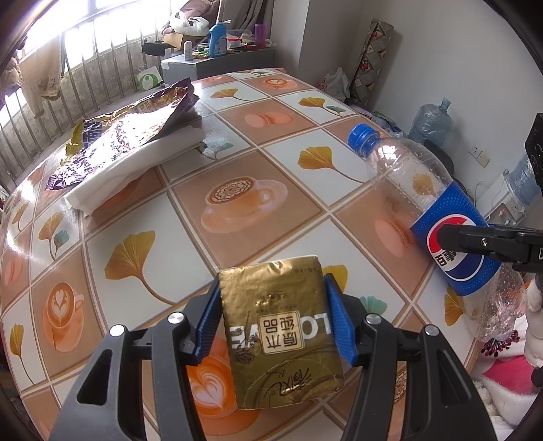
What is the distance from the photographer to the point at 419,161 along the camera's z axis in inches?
4.92

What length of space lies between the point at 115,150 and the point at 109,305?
17.9 centimetres

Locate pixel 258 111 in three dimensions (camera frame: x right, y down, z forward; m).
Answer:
(-0.018, -0.156, 0.246)

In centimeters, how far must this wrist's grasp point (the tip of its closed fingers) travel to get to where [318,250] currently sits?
4.1

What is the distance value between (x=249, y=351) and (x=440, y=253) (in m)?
0.148

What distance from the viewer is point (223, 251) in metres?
0.139

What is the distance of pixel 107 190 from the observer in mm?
141

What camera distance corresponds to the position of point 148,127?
0.215m

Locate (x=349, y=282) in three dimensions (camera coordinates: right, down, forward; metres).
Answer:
(0.053, 0.038, 0.134)

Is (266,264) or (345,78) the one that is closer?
(266,264)

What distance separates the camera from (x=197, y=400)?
0.278ft

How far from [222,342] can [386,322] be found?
0.090 metres

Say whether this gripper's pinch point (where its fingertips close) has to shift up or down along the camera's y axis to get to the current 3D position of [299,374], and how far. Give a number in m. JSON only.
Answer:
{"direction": "down", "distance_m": 0.030}

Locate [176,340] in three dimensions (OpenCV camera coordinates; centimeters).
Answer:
(-3.5, 4.2, 6.3)

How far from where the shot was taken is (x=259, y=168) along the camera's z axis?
18.5 centimetres

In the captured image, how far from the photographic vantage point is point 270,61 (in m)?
0.930

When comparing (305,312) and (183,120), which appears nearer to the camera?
(305,312)

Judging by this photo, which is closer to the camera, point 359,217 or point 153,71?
point 359,217

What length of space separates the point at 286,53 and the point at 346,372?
4.701 ft

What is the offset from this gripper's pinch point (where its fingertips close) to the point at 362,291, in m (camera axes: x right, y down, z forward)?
(0.063, 0.010, 0.000)

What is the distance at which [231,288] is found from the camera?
0.096 metres

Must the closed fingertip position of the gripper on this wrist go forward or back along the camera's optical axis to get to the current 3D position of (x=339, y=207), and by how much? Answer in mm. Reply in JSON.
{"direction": "forward", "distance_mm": 38}

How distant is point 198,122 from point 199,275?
193 millimetres

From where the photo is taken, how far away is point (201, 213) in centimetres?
15.3

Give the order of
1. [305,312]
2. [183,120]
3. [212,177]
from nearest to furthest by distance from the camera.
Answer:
1. [305,312]
2. [212,177]
3. [183,120]

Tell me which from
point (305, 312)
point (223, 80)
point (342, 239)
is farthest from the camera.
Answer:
point (223, 80)

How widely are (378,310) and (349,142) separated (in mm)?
147
